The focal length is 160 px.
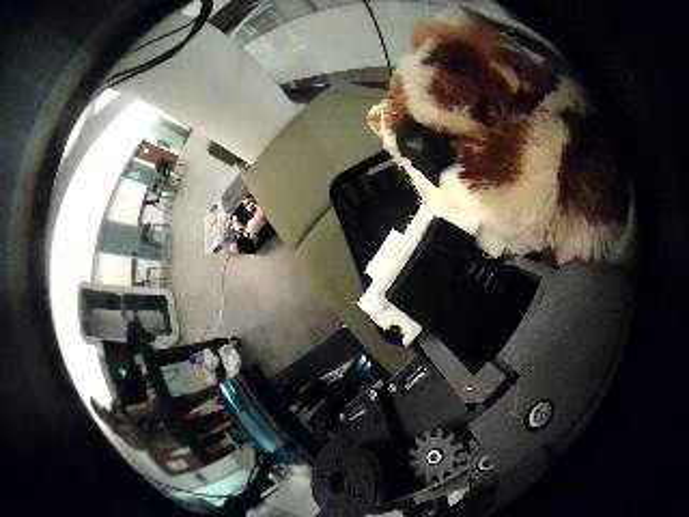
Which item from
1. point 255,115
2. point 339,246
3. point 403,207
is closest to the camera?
point 403,207

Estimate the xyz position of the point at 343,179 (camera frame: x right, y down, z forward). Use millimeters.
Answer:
(4, -172, 355)

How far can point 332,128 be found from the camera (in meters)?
0.556

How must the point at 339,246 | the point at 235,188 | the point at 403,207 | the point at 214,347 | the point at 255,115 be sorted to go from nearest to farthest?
1. the point at 403,207
2. the point at 339,246
3. the point at 255,115
4. the point at 214,347
5. the point at 235,188

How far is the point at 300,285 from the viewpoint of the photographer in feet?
3.640

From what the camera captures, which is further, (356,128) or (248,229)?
(248,229)

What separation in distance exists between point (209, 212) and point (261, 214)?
3.231 feet

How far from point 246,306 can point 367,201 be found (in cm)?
137.3

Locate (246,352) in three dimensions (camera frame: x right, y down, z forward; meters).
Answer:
(-0.873, 0.896, 1.216)

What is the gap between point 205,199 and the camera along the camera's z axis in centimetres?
208.0

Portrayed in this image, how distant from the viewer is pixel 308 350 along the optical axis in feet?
3.356

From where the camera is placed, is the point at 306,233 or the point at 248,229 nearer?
the point at 306,233

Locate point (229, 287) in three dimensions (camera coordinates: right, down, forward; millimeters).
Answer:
(-1119, 329, 1404)

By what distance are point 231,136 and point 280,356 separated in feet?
5.140

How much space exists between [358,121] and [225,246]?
1498 millimetres

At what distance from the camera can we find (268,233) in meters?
1.253

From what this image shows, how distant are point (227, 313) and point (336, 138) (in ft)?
5.754

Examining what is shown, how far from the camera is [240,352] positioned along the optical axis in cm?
124.7

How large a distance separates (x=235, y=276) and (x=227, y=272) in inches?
6.88

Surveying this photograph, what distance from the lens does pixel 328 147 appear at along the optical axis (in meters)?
0.547

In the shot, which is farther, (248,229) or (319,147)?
(248,229)

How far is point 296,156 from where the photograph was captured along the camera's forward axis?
0.606m

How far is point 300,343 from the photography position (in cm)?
105.1
